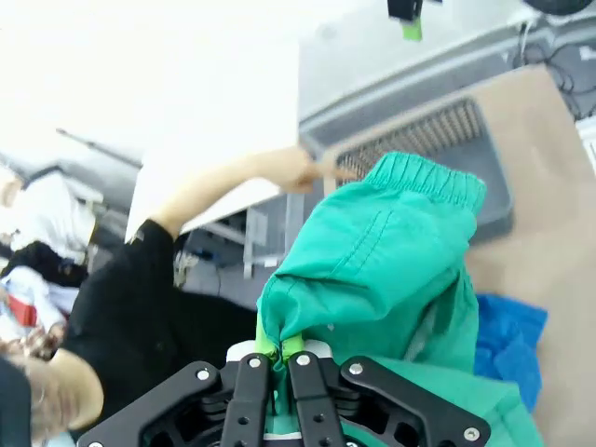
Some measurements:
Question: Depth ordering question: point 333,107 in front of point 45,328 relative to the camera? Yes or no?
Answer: no

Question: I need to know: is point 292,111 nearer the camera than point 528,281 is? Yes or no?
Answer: no

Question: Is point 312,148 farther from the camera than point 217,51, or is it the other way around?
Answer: point 217,51

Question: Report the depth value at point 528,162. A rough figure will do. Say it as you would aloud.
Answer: fifty-two centimetres

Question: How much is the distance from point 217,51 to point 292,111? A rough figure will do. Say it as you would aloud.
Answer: one hundred one centimetres

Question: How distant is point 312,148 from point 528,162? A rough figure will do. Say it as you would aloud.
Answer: eighty-two centimetres

